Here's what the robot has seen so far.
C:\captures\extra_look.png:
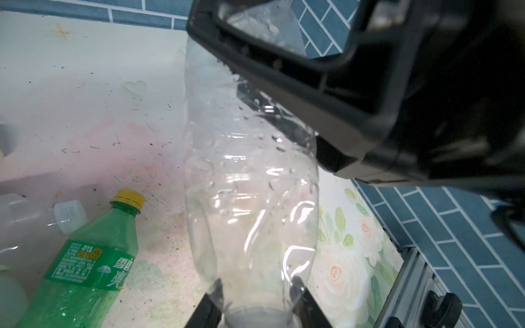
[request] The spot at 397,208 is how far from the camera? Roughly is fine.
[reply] Approx. 49cm
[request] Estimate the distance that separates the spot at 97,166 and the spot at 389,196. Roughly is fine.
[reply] Approx. 63cm
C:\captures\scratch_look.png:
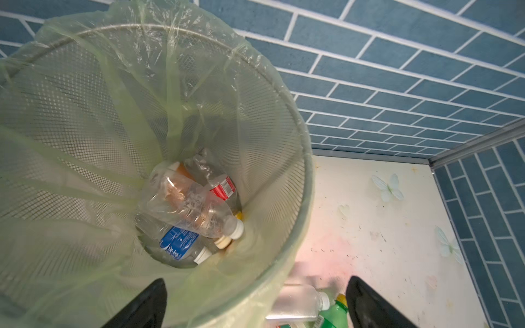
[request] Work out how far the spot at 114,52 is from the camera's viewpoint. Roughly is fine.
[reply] Approx. 18cm
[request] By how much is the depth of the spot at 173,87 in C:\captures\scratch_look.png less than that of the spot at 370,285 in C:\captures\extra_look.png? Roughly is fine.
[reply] 14cm
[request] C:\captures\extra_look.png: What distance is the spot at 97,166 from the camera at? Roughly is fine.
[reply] Approx. 25cm
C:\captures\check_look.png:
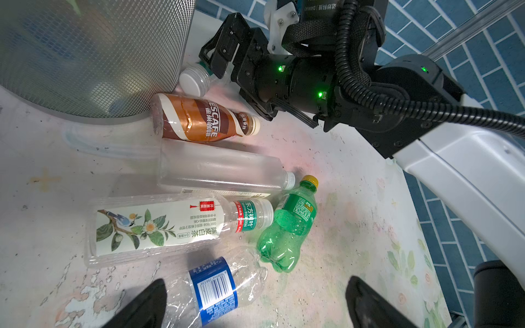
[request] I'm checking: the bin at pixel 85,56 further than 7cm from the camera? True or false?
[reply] True
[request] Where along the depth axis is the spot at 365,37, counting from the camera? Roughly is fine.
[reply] Approx. 16cm
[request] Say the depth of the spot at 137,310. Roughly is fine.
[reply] Approx. 7cm
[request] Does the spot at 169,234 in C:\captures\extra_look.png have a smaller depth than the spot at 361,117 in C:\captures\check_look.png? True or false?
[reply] False
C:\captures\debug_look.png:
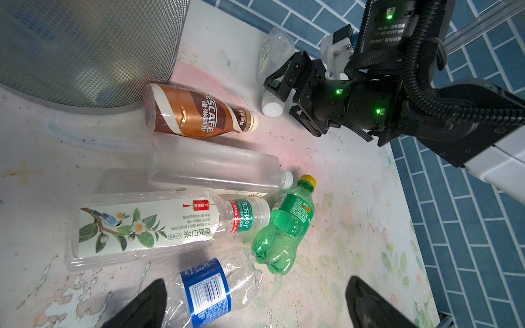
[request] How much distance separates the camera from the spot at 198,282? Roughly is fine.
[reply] Approx. 19cm
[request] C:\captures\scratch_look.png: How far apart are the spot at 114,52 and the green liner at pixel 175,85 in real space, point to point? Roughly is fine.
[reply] Approx. 7cm
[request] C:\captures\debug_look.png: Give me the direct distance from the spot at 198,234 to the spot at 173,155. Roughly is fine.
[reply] Approx. 9cm
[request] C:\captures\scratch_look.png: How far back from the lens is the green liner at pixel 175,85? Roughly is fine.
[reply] Approx. 24cm
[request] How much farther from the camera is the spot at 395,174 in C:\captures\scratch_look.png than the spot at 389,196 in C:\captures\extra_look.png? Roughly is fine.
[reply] 10cm
